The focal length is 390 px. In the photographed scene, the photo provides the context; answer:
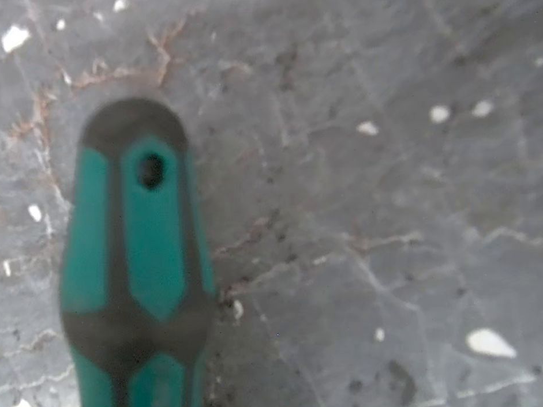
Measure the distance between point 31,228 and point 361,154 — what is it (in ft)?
0.25

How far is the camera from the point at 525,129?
0.312 feet

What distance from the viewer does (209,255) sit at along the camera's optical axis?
8.9cm

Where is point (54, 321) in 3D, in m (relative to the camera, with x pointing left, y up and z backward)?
(0.054, -0.028, -0.086)

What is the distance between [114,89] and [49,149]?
2.1cm

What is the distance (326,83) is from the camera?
0.293 ft

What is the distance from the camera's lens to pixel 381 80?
0.298ft

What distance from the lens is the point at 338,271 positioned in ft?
0.31

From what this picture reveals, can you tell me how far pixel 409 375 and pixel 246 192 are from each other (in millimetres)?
52

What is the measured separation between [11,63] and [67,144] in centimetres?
2.2

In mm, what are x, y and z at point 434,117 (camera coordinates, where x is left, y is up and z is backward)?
(-31, 16, -93)

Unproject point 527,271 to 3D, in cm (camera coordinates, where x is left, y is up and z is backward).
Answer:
(-5.0, -1.3, -9.8)

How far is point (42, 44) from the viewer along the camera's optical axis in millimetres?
80

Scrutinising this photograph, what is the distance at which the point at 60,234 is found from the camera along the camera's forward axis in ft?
0.28

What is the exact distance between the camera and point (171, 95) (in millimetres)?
85

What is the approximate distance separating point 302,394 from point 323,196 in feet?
0.14

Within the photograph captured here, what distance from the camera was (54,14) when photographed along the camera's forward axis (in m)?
0.08
